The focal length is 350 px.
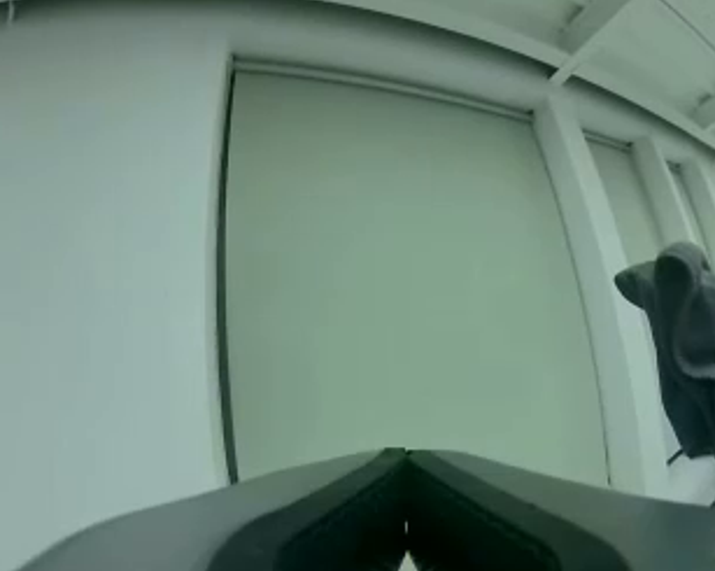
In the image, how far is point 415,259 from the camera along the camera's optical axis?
1.212 meters

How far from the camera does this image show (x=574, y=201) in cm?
137.2

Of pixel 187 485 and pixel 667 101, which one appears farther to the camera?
pixel 667 101

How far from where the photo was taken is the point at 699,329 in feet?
0.451

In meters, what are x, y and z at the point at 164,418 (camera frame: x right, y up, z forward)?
(-0.445, -0.301, 0.735)

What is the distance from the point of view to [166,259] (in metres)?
0.837

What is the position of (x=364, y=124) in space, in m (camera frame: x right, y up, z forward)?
(0.020, 0.633, 1.309)

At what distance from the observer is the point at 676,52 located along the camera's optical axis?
49.40 inches

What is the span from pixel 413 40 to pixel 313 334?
121.4 centimetres

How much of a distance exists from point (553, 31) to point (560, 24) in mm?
48

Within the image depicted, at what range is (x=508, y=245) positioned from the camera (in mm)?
1322

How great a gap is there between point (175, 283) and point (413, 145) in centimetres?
100.5

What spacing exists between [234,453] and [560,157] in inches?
69.38

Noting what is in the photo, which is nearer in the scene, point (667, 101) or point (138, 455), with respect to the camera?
point (138, 455)

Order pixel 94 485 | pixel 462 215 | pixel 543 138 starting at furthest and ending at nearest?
pixel 543 138 > pixel 462 215 > pixel 94 485

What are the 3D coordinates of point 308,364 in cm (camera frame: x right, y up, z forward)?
(-15.0, -24.1, 105.6)

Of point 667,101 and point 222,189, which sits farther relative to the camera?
point 667,101

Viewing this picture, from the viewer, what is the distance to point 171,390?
2.484ft

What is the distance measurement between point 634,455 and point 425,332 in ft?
3.353

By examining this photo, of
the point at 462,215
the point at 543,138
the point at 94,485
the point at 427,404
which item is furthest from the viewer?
the point at 543,138

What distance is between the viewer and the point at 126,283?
79.4cm

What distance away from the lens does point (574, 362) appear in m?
1.262

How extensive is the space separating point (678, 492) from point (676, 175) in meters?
2.099
